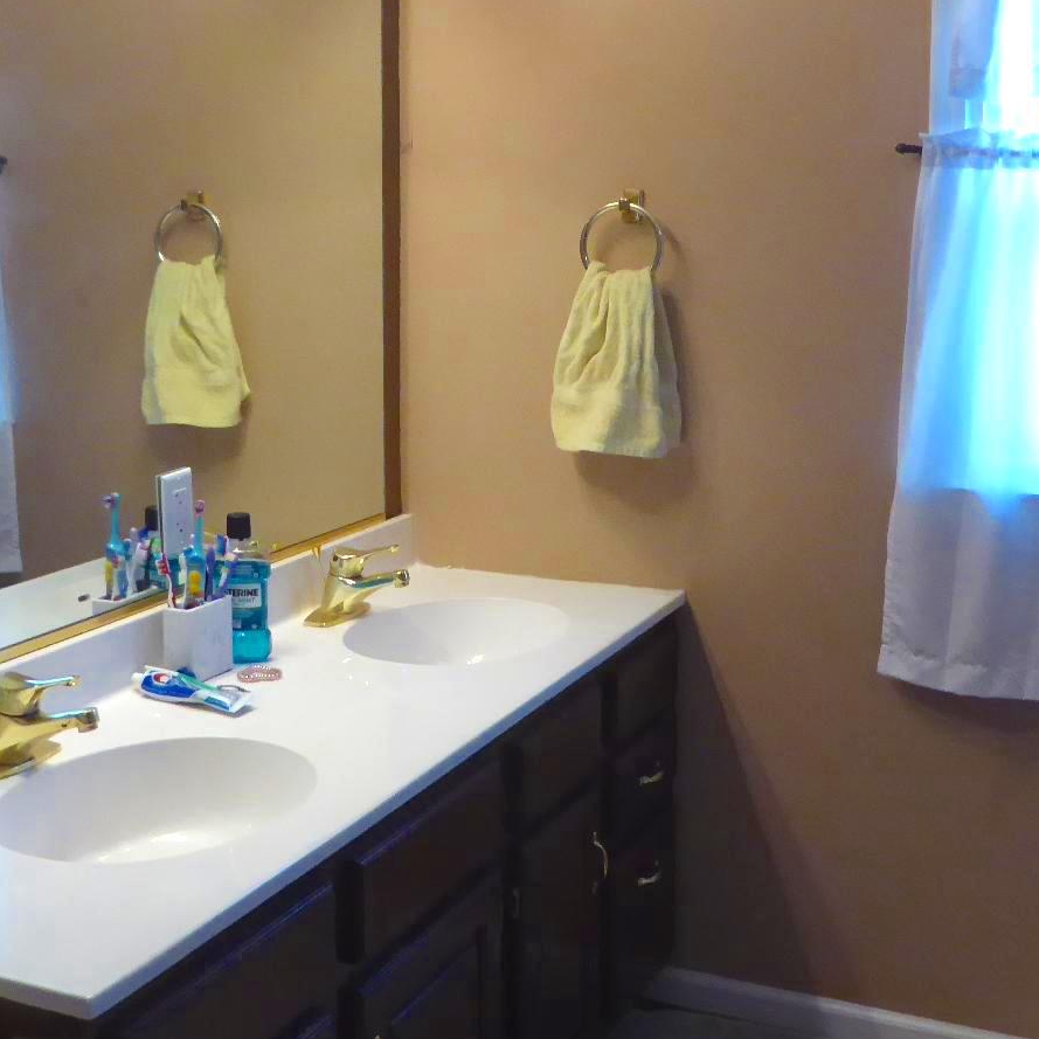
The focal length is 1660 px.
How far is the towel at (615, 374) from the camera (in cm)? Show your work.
Endpoints: (620, 268), (620, 457)
Real size ≈ 33.0 cm
Size in pixels = 457 - 268 = 189 px
Depth = focal length × real size / size in pixels = 1660 × 33.0 / 189 = 289.8 cm
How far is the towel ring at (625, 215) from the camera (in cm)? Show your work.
Endpoints: (578, 237), (666, 237)
Real size ≈ 15.2 cm
Size in pixels = 666 - 578 = 88 px
Depth = focal length × real size / size in pixels = 1660 × 15.2 / 88 = 286.7 cm
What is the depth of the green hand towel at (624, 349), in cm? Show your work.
Endpoints: (615, 268), (615, 457)
Real size ≈ 32.8 cm
Size in pixels = 457 - 268 = 189 px
Depth = focal length × real size / size in pixels = 1660 × 32.8 / 189 = 288.1 cm
